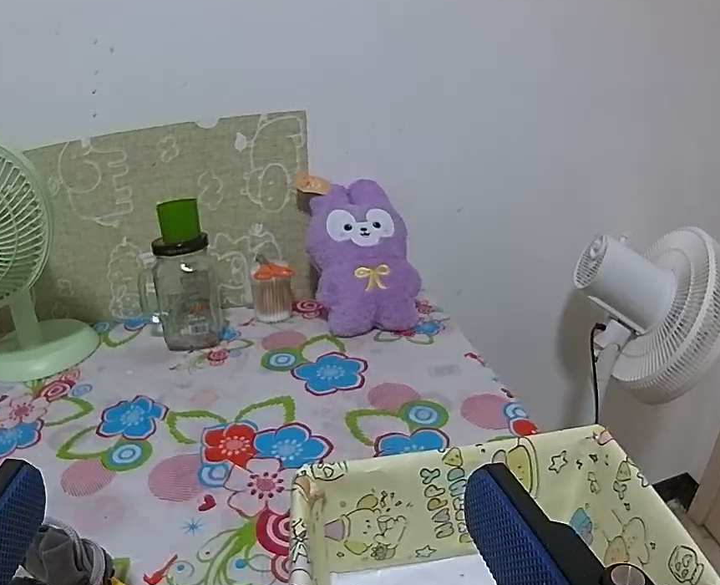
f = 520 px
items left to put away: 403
Find the distance between the purple plush rabbit at column 362, row 271 and the white floor fan at column 658, row 308.
About 475 mm apart.

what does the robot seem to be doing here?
it's not certain, but it looks set up to move things between the table and the fabric bin.

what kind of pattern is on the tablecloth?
it has big red, blue and pink flowers with green leaves and circles on a pale background.

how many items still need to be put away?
there are 403 items left to put away.

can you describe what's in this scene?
a table with a colorful flowery cover holds a purple plush toy, a glass jar with a green thing on top, a small container of cotton swabs and a light green fan. a yellow fabric bin with cartoon prints sits at the front, and a white fan stands off to the right by a plain wall. parts of a blue and black gripper show at the bottom.

